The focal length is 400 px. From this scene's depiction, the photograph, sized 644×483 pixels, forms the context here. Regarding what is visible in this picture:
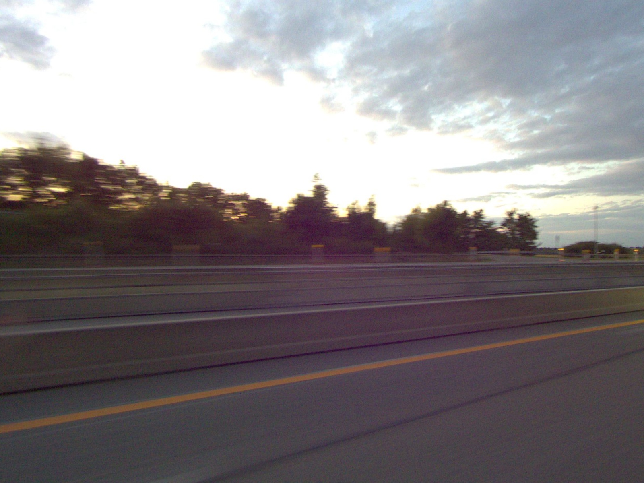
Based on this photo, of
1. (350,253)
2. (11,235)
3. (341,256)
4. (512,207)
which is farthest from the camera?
(512,207)

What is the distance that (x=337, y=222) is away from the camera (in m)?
44.5

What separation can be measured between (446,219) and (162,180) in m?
34.8

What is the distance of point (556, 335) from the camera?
6.33 m

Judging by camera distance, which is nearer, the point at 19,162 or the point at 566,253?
the point at 19,162

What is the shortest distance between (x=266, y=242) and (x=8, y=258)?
55.6 feet

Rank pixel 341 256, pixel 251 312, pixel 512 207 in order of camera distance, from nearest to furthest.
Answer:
pixel 251 312 < pixel 341 256 < pixel 512 207

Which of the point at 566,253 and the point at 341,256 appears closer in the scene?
the point at 341,256

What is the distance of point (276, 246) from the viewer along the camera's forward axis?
1357 inches

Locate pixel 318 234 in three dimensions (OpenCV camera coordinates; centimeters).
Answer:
(-27, -65, 3919)

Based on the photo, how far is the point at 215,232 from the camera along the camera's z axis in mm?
33451

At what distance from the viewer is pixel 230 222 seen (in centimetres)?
3489

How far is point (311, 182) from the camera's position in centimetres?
4435

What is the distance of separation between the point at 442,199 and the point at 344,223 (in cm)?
1397

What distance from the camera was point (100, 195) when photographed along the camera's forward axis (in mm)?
44484

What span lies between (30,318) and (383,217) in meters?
42.4

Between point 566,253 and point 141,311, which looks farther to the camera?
point 566,253

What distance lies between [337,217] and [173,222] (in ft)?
61.4

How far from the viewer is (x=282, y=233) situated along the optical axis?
120 feet

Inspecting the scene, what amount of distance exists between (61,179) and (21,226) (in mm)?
15891

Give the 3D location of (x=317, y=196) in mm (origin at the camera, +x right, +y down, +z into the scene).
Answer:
(-429, -4316, 39330)

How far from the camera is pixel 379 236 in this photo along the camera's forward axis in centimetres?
4257

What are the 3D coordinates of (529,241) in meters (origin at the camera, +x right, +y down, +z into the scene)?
(33.66, -0.03, 62.38)
